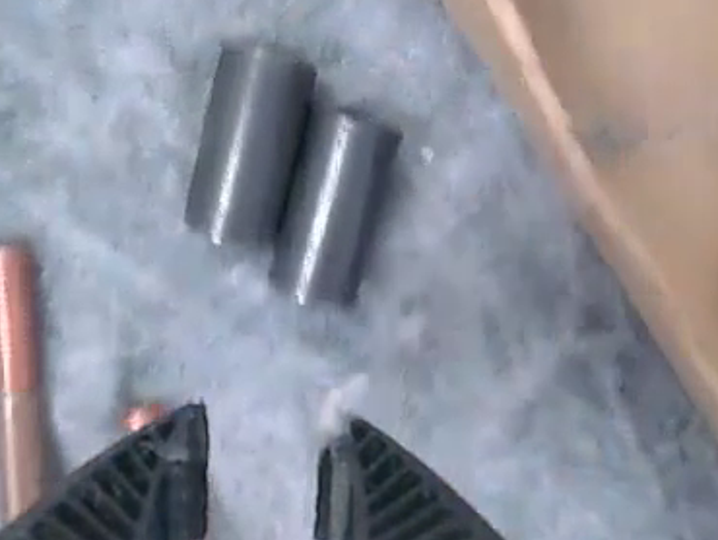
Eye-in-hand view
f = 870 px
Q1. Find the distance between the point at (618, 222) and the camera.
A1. Approximately 13.6 centimeters

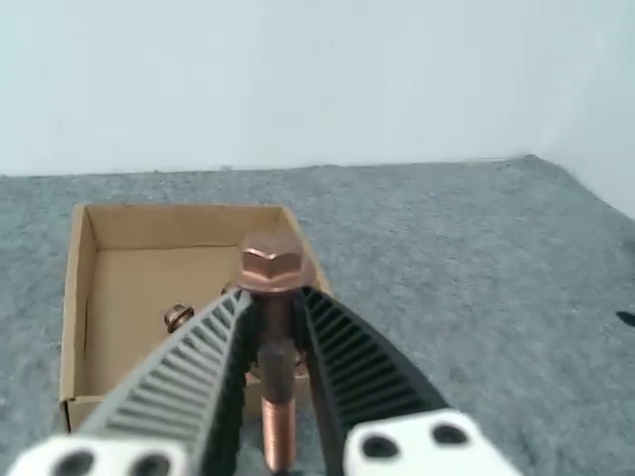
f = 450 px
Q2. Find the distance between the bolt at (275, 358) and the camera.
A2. Approximately 11.7 centimeters

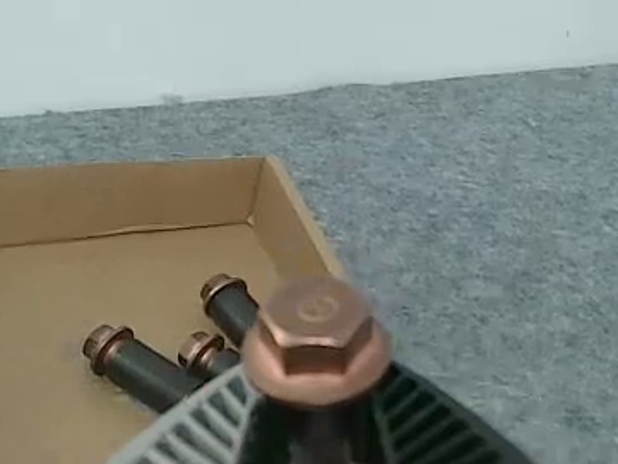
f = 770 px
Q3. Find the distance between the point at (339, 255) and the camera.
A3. Approximately 37.7 centimeters

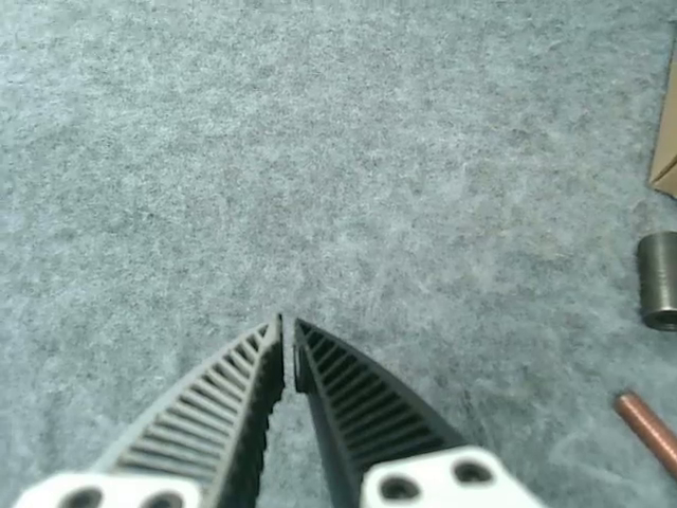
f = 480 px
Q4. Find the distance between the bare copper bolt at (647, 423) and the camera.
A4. Approximately 15.8 centimeters

